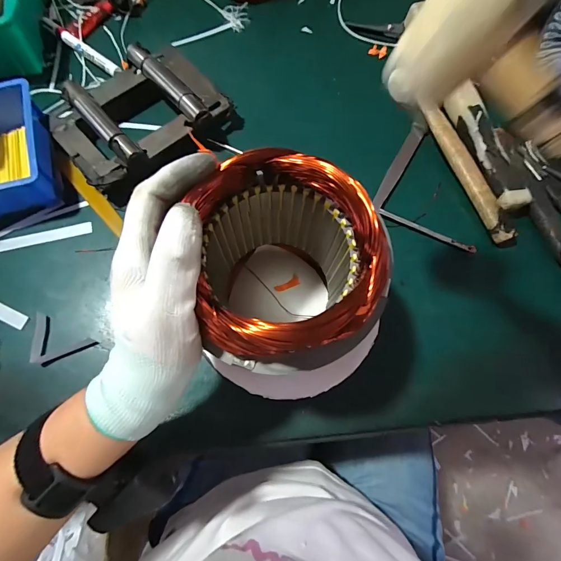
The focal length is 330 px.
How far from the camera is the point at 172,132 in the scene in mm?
407

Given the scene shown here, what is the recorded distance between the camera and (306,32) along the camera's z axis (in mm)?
509

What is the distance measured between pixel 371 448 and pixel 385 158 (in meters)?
0.442

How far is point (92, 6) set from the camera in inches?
19.40

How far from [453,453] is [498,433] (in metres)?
0.175

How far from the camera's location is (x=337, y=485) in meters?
0.419

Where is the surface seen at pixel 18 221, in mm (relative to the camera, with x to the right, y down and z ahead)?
(-317, -71, 398)

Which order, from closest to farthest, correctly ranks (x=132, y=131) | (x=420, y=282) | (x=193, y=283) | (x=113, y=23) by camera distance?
(x=193, y=283), (x=420, y=282), (x=132, y=131), (x=113, y=23)

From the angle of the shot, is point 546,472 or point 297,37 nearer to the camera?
point 297,37

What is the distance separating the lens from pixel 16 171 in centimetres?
40.4

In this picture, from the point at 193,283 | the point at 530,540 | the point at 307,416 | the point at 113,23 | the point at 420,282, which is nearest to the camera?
the point at 193,283

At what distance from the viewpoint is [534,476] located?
3.470ft

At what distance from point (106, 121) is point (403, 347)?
0.425 meters

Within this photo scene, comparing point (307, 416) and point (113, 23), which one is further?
point (113, 23)

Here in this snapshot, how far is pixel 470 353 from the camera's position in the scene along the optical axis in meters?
0.357

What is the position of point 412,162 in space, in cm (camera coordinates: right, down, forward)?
(17.5, -15.5, 43.3)

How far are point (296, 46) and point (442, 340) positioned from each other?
470 mm

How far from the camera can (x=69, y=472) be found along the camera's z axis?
205mm

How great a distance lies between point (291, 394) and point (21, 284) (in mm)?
326

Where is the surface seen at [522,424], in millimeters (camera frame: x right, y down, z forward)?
(805, 480, 1094)

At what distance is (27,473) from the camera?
0.207 m

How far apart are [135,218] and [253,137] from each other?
12.37 inches

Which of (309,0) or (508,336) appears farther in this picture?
(309,0)
